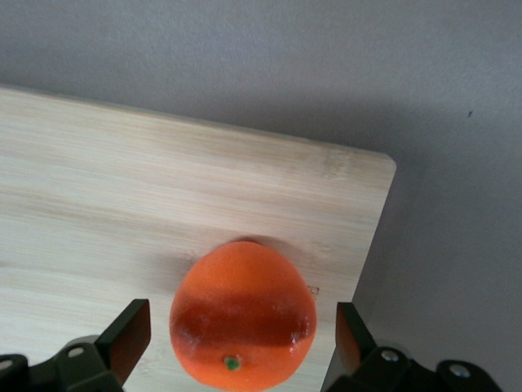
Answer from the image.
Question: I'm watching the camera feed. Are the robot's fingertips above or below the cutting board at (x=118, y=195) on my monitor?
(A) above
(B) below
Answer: B

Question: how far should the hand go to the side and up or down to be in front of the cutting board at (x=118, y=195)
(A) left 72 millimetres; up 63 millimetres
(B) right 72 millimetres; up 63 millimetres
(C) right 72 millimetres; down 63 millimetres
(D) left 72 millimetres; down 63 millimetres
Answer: A

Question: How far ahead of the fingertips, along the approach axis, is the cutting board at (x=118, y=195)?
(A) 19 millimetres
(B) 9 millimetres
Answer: A

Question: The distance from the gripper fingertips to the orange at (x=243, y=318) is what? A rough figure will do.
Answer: 25 millimetres

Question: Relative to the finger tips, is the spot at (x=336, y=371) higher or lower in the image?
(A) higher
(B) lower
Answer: B

